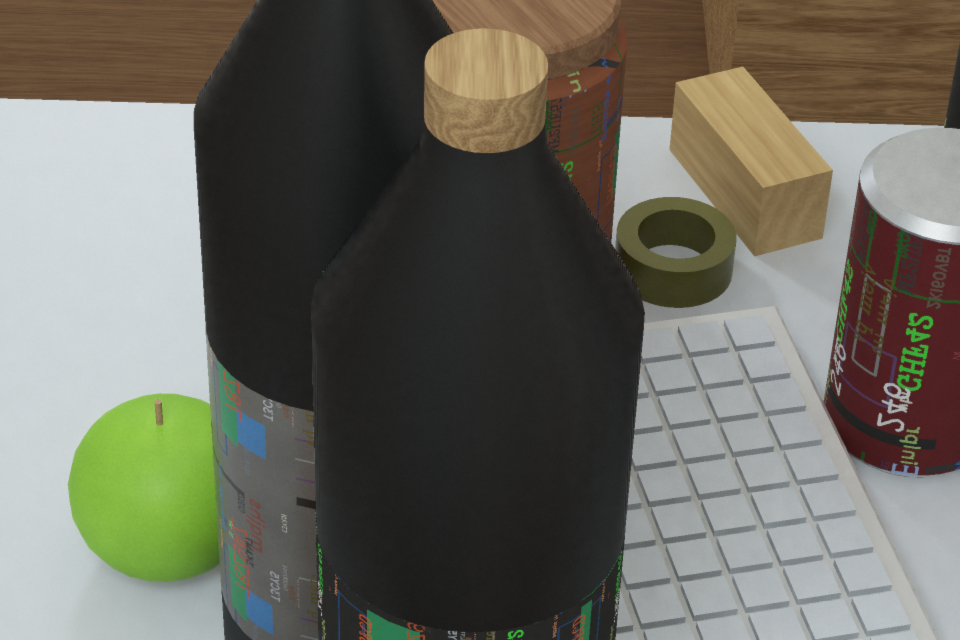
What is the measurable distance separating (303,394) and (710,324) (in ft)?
0.95

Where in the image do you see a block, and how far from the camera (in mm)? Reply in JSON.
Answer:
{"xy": [750, 160], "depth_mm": 1032}

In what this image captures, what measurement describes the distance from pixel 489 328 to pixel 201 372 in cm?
38.0

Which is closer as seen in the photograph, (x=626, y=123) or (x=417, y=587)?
(x=417, y=587)

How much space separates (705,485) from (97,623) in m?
0.23

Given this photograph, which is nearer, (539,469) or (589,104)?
(539,469)

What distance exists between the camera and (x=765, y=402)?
94.8 cm

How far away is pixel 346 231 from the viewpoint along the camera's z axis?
0.69 meters

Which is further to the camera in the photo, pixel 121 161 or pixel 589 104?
pixel 121 161

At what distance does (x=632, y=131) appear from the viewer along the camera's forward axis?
1106mm

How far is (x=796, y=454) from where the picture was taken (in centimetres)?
92.7

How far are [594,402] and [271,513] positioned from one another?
17.2cm

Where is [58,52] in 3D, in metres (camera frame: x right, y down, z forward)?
(-0.456, -0.289, 2.687)

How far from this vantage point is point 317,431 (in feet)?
2.19

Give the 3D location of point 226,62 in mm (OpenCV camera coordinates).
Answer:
(-72, -73, 703)

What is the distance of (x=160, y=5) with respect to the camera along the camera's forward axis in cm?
276.0

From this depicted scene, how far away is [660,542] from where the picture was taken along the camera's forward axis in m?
0.90

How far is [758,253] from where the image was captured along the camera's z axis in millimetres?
1042
